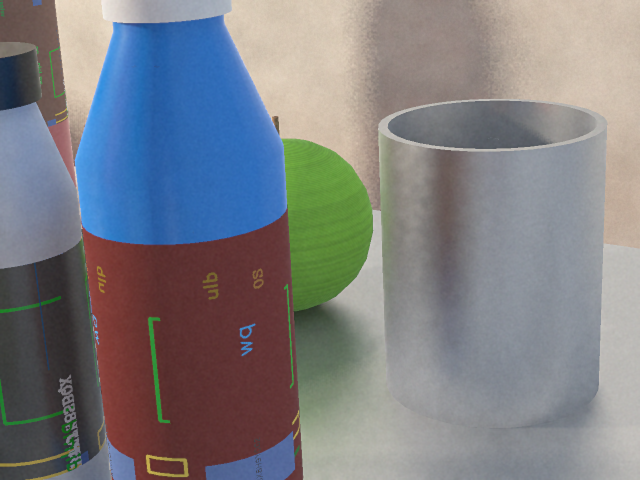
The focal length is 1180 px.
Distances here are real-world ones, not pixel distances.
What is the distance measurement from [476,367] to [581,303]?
0.038m

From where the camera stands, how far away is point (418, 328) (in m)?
0.368

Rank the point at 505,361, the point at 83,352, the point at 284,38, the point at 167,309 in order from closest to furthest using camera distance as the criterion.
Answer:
the point at 167,309 < the point at 83,352 < the point at 505,361 < the point at 284,38

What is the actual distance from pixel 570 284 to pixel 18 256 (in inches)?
6.45

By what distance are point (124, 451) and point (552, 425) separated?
14.2cm

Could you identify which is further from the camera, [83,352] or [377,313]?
[377,313]

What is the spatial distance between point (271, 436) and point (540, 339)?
4.15 inches

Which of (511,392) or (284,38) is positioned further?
(284,38)

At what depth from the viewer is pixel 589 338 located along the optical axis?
37.1 centimetres

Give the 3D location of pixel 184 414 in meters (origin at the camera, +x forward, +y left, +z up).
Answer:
(0.280, 0.032, -0.042)

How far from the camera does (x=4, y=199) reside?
0.971 ft

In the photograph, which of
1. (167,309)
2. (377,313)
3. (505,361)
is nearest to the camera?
(167,309)

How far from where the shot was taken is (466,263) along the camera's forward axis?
0.351 m

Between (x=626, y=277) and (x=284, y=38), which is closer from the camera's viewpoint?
(x=626, y=277)

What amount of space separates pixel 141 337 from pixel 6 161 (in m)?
0.060

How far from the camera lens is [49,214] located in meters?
0.303

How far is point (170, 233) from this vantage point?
0.872ft

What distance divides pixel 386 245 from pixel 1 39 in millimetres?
302

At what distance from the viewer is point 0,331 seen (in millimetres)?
304

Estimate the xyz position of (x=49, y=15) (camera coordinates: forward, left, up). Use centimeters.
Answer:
(61.1, 14.0, 11.7)

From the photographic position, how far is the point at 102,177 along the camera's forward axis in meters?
0.267

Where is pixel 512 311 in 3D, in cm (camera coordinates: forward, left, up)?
(35.4, -5.8, -2.2)

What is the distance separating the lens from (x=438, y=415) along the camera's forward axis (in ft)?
1.222
